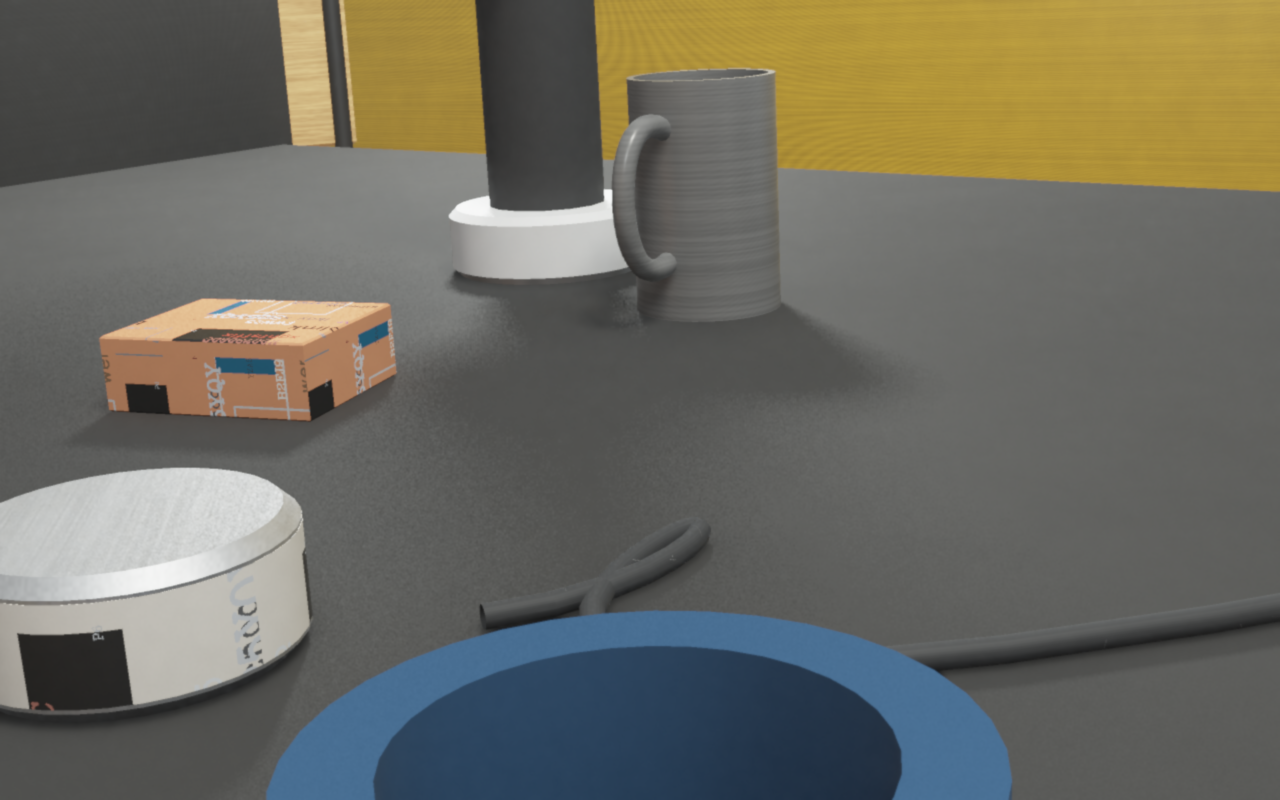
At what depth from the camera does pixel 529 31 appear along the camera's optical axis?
80.6 cm

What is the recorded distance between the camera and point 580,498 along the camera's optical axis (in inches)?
19.40

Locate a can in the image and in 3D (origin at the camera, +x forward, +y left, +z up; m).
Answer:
[146,592], at (0.351, 0.108, -0.042)

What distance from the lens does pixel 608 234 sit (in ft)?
2.70

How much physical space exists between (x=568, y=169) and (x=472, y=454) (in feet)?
1.04

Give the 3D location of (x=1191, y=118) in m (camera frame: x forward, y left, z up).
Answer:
(3.253, -1.120, 0.572)

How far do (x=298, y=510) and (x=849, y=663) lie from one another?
0.18m

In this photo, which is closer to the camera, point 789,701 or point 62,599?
point 789,701

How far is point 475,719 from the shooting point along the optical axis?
0.854 ft

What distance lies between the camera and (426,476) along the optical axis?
20.53 inches

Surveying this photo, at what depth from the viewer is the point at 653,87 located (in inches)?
27.63

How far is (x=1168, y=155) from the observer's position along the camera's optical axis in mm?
3292

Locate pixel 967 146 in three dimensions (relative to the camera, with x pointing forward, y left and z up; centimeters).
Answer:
(348.2, -71.2, 55.1)

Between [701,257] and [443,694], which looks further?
[701,257]

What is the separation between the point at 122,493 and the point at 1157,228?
65.7cm

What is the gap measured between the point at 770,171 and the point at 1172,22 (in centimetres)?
277.8

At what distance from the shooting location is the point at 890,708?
243 mm

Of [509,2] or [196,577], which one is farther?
[509,2]
